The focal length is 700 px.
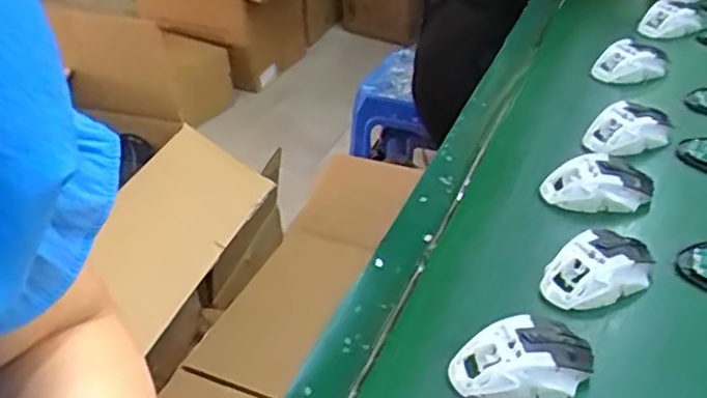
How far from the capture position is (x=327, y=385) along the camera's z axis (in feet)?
1.894

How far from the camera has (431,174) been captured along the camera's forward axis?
0.807m

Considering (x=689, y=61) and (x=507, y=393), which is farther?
(x=689, y=61)

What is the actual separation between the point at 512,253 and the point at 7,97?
1.929 ft

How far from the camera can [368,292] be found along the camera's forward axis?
669mm

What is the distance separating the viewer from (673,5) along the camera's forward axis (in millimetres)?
1050

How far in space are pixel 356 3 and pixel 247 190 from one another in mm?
1774

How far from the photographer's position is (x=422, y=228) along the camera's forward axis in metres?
0.729

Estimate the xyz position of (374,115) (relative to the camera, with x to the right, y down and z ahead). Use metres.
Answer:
(0.046, -0.181, 1.513)

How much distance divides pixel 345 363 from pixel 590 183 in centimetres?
31.9

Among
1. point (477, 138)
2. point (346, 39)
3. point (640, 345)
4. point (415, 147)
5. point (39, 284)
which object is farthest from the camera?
point (346, 39)

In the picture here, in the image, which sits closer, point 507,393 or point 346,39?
point 507,393

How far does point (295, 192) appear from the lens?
2.039 meters

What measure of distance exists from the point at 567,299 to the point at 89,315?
17.68 inches

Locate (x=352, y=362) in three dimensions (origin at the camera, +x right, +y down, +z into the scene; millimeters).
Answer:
(0, 140, 599)

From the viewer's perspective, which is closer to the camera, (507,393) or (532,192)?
(507,393)

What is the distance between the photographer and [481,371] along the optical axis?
558 mm

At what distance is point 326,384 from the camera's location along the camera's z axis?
57.8 cm

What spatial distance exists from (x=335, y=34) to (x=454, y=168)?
1749 millimetres

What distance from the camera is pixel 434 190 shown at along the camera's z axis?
0.784 m

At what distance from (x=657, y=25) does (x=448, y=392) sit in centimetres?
74.7

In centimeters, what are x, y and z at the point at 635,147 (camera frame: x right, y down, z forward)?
(32.5, -5.9, 80.4)

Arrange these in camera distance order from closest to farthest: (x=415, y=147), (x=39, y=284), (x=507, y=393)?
1. (x=39, y=284)
2. (x=507, y=393)
3. (x=415, y=147)
